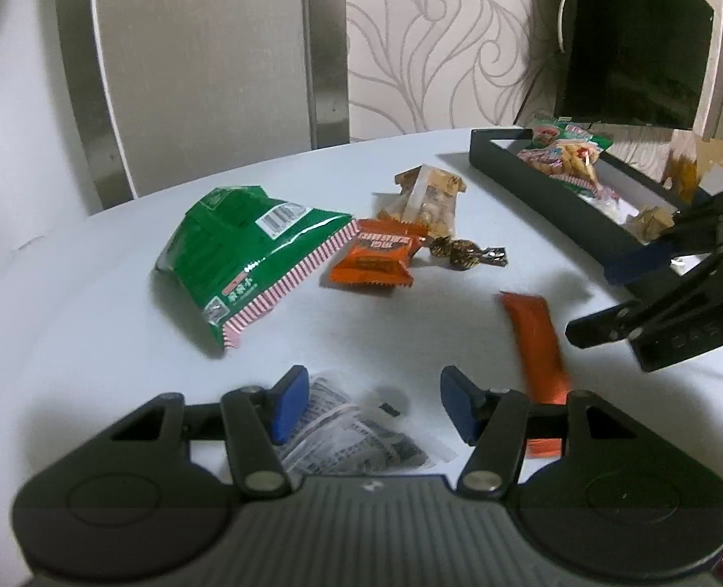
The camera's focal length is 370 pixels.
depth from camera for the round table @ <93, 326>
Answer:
about 22.3 cm
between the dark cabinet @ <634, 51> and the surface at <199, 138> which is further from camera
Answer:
the dark cabinet @ <634, 51>
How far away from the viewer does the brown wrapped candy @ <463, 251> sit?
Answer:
about 25.3 cm
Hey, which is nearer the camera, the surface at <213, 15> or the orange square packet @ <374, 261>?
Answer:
the orange square packet @ <374, 261>
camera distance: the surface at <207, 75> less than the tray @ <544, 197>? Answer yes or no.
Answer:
no
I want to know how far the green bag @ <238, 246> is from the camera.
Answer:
about 20.3 cm
